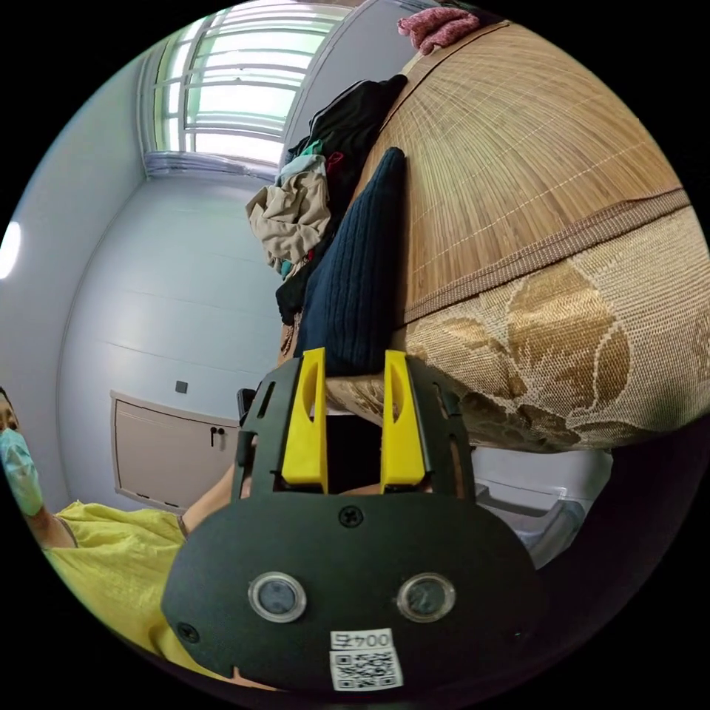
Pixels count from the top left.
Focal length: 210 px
What depth would a depth sensor at the camera report for the surface at <265, 368> in mm? Spell it out.
One thousand eight hundred fifty-five millimetres.
Give me the depth of the surface at <470, 407>. Answer in mm. Spell it out.
One hundred forty-one millimetres.
Which is closer to the camera if you compare the surface at <311, 430> and the surface at <473, 240>?
The surface at <311, 430>.
At what distance from the camera does the surface at <397, 288> appear in mm? Spell it out.
Two hundred nine millimetres.
Need depth of the surface at <424, 326> from the camera. Answer in mm. Spell it out.
One hundred sixty millimetres.
I want to know how far the surface at <309, 328> is from the camera. Answer in mm. Spell it out.
Three hundred forty-four millimetres.
